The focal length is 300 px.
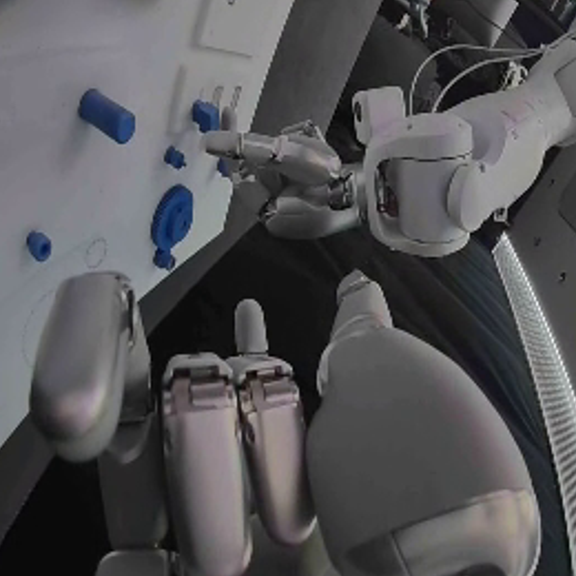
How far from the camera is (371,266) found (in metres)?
1.34

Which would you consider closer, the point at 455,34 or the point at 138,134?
the point at 138,134

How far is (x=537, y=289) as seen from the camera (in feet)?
6.93

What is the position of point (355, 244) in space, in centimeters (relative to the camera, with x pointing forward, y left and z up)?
(139.8, -31.9, 16.7)

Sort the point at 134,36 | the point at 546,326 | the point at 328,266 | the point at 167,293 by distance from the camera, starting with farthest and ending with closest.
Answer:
the point at 546,326
the point at 328,266
the point at 167,293
the point at 134,36

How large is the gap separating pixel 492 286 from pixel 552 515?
1770 mm

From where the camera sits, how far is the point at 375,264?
1380mm

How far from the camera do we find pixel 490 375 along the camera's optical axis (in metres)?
1.34

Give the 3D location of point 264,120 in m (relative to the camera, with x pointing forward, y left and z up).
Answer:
(0.432, 0.039, 0.203)

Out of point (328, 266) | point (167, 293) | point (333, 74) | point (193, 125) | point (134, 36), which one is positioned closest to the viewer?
point (134, 36)

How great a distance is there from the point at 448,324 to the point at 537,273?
1701mm

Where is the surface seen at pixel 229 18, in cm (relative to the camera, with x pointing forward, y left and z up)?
(22.4, 5.6, 18.8)

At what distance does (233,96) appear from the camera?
11.81 inches

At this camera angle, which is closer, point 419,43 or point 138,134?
point 138,134

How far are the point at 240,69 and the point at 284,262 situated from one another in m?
0.78

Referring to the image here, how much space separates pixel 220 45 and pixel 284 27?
0.15 m

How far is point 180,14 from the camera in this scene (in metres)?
0.18

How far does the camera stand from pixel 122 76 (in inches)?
6.35

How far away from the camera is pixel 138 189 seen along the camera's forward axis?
237 millimetres

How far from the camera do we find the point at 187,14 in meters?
0.19

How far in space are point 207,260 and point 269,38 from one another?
0.29 metres

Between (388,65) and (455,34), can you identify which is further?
(455,34)

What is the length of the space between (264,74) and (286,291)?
68.3 centimetres
